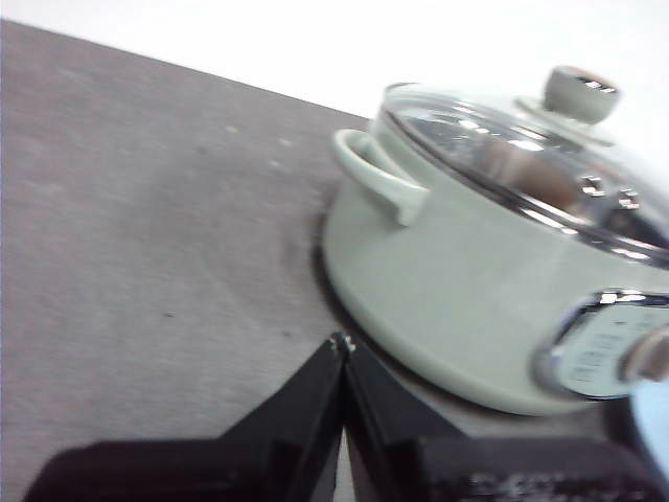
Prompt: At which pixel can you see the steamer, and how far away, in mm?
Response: (460,304), 258 millimetres

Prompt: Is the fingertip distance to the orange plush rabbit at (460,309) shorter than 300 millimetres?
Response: I don't see an orange plush rabbit.

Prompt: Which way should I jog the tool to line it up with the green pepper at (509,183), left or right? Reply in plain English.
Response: This image doesn't seem to have a green pepper in it.

